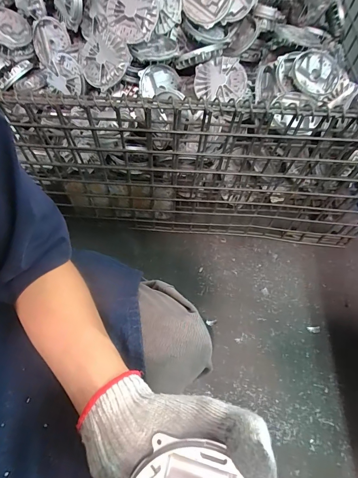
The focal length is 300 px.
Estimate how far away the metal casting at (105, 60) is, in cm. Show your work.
Endpoints: (120, 38), (88, 83)
Actual size ~ 11.9 cm
Size in pixels = sqrt((120 - 88)**2 + (83 - 38)**2) = 55 px
Distance = focal length * actual size / size in pixels = 300 * 11.9 / 55 = 64.9 cm
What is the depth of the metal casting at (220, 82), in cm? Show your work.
Endpoints: (193, 81), (248, 81)
Actual size ~ 11.3 cm
Size in pixels = 248 - 193 = 55 px
Distance = focal length * actual size / size in pixels = 300 * 11.3 / 55 = 61.6 cm
